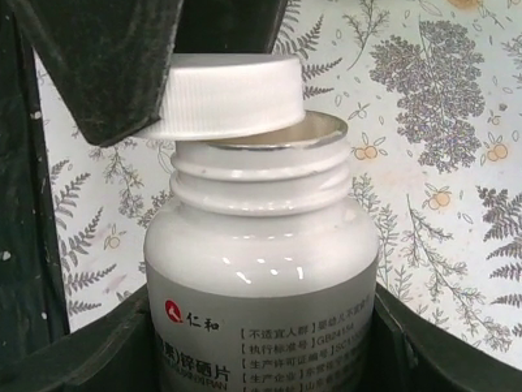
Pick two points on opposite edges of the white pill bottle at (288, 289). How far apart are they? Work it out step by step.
Real size ~ 4.6 cm
Endpoints: (147, 279), (373, 296)
Size in the image = sqrt((373 - 147)**2 + (296 - 279)**2) = 227 px
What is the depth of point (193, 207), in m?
0.097
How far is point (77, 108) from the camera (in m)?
0.083
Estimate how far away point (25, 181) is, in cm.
37.0
